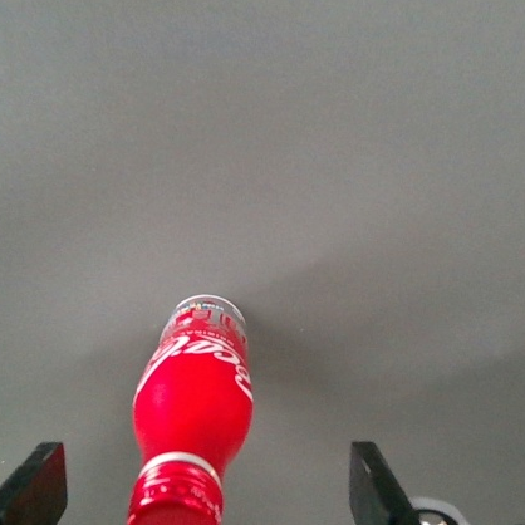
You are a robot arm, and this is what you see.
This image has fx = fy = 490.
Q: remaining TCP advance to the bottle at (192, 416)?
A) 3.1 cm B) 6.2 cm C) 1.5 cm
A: C) 1.5 cm
